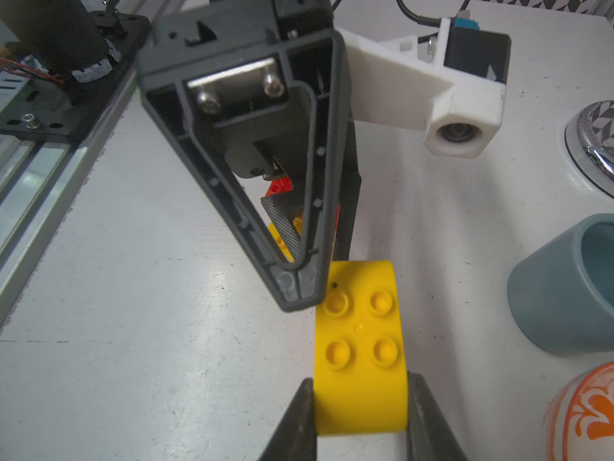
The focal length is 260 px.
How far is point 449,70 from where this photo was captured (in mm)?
106

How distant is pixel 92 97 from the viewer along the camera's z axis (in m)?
0.31

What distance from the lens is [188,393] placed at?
0.18 metres

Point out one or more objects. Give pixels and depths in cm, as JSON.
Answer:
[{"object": "brick", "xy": [358, 383], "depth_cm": 8.0}]

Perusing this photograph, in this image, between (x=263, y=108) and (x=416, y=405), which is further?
(x=263, y=108)

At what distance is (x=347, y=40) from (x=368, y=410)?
0.397 ft

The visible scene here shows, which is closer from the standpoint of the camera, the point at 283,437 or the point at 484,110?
the point at 283,437

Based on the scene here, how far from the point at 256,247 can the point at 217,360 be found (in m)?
0.13

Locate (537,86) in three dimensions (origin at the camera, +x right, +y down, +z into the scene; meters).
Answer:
(0.331, -0.195, 0.333)

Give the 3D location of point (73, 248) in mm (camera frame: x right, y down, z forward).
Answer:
(-180, 14, 232)

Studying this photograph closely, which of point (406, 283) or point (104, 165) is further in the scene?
point (104, 165)

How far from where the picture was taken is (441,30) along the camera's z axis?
113 mm

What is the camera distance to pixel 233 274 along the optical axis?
0.21 m

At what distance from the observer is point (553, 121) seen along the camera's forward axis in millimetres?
298

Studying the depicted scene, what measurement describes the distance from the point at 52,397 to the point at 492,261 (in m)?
0.33

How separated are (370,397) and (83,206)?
0.914 ft

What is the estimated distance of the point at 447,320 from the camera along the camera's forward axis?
7.40 inches

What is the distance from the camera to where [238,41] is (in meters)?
0.09
